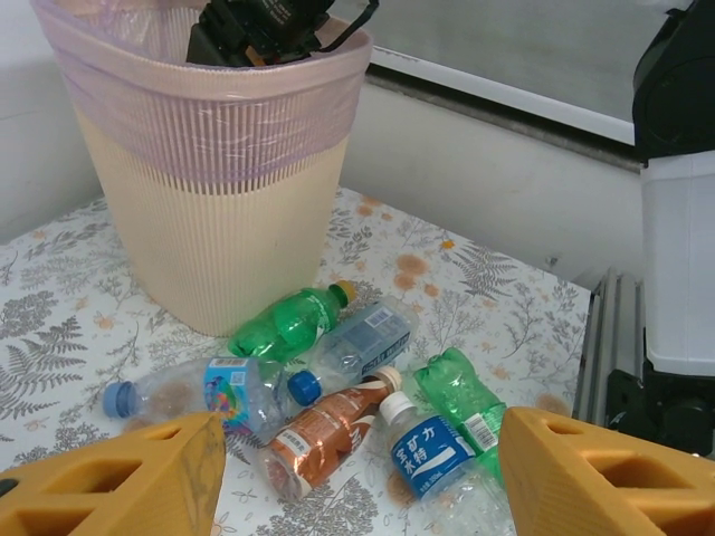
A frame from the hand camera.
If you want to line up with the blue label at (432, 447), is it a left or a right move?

Right, as far as I can tell.

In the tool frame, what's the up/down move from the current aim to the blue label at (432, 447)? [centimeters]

Just 22cm down.

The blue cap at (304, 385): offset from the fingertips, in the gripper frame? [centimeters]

Move the gripper 5cm left, 21cm down and 27cm forward.

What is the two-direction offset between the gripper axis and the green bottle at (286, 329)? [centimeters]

You'd move 7cm left and 18cm down.

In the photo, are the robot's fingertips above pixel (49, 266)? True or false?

False.

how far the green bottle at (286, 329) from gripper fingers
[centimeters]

The green bottle at (286, 329) is 37cm away.

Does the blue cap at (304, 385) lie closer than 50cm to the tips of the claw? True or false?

true

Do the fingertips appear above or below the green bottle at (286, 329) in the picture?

The fingertips appear below the green bottle at (286, 329) in the picture.

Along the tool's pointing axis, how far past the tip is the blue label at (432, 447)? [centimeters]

Looks like 20cm.

